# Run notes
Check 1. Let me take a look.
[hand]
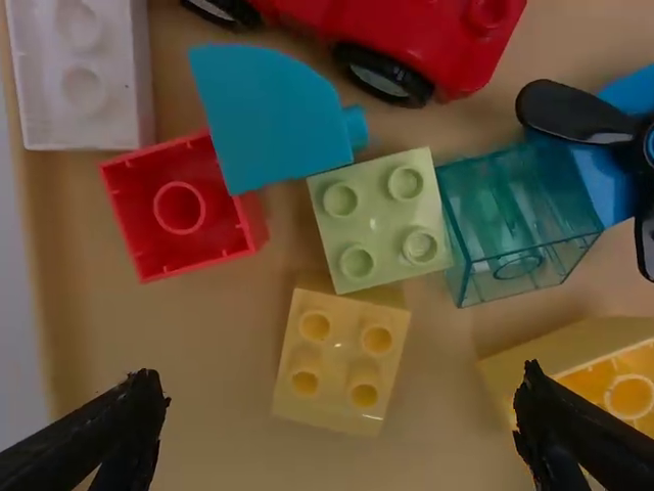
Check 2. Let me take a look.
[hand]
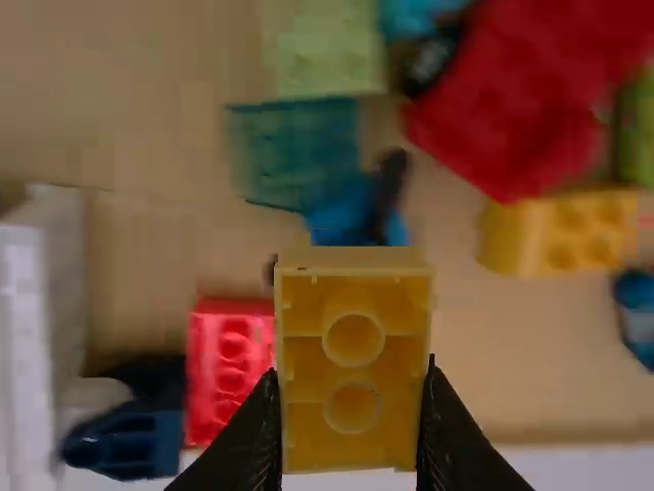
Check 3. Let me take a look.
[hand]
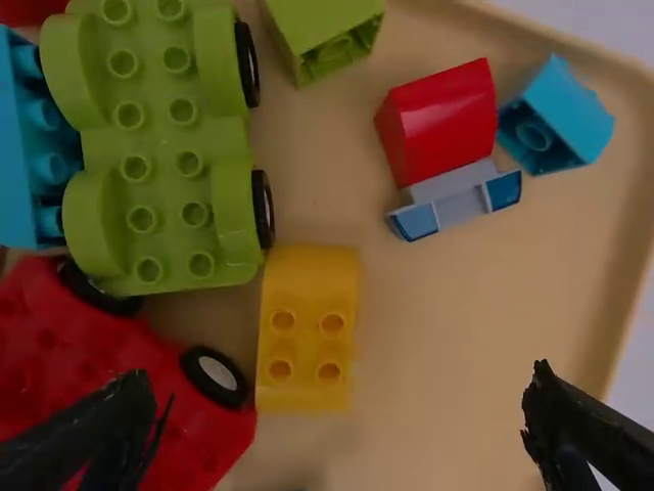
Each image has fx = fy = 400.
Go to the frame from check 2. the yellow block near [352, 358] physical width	32mm
